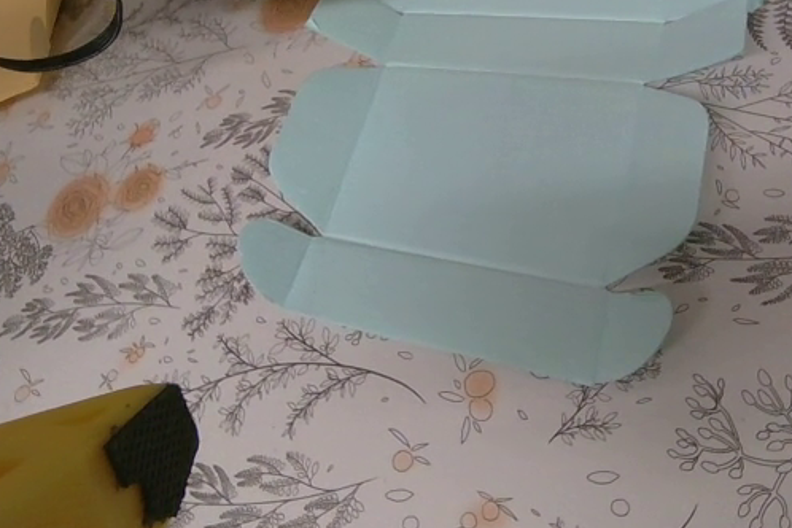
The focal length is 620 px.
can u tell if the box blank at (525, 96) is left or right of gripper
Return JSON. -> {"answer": "right"}
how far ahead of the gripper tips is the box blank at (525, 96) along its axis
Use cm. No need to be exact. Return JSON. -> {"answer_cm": 23}
